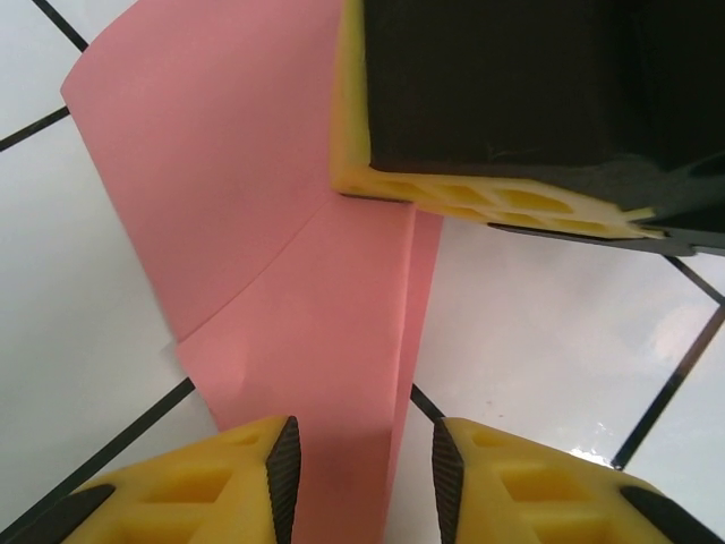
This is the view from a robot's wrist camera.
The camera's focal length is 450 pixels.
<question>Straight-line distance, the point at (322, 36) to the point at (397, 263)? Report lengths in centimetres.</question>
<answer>About 9.7 cm.</answer>
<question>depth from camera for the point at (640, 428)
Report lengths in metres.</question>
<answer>About 0.132 m.</answer>
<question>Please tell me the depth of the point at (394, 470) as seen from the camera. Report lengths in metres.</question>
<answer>About 0.121 m.</answer>
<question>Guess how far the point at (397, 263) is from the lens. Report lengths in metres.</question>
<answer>About 0.127 m.</answer>
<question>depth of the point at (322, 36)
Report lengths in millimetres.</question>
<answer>About 166 mm.</answer>
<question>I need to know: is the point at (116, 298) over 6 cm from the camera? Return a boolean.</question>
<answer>True</answer>
